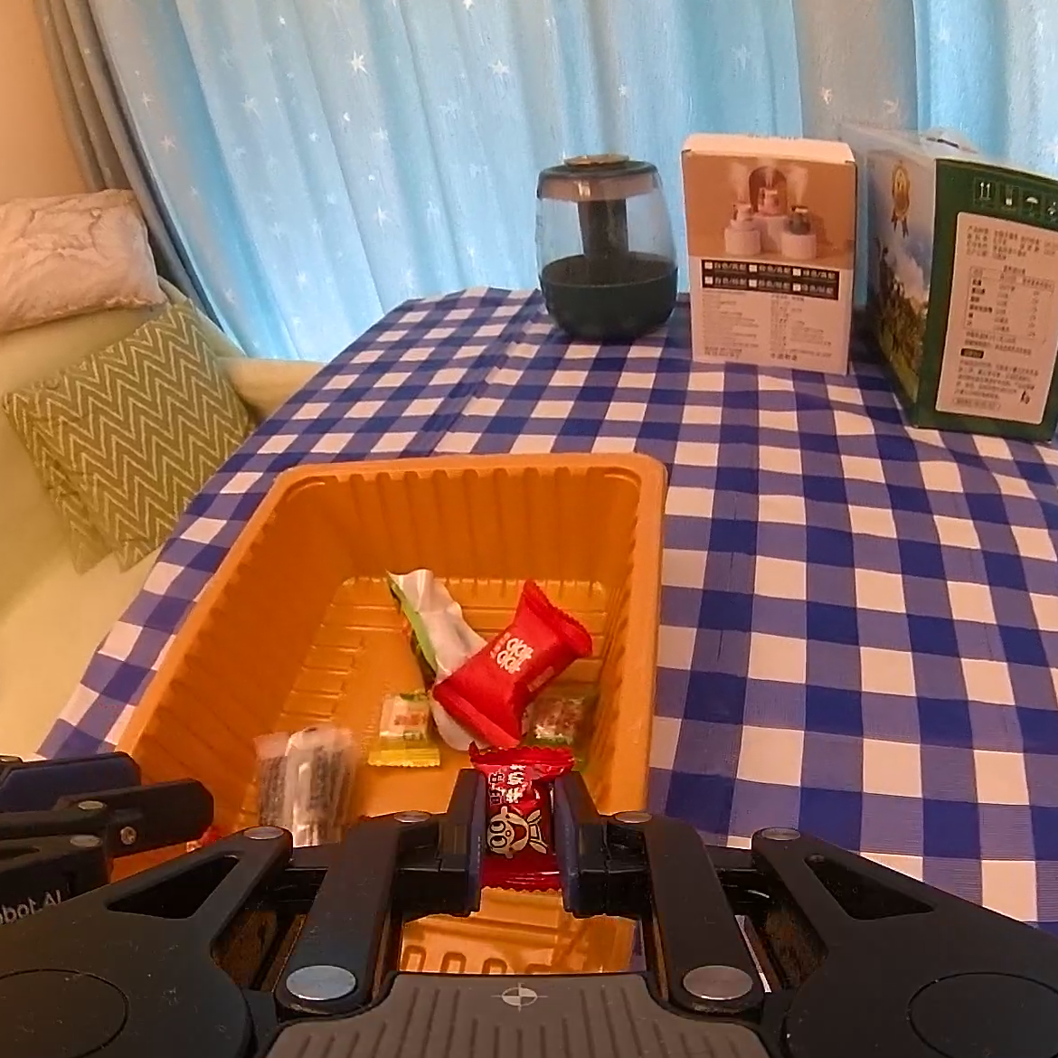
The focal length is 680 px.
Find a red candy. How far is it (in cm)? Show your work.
Pixel: (492, 692)
Endpoints: (466, 726), (565, 614)
Size in the image = sqrt((565 - 466)^2 + (726 - 614)^2) = 149 px
True size ≈ 6.4 cm
Distance = focal length * true size / size in the image = 680 * 6.4 / 149 = 29.2 cm
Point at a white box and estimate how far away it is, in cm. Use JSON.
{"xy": [769, 205], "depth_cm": 40.8}
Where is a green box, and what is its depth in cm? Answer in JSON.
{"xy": [979, 247], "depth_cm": 30.7}
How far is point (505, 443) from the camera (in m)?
0.465
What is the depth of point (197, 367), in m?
1.090
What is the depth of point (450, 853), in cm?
9.4
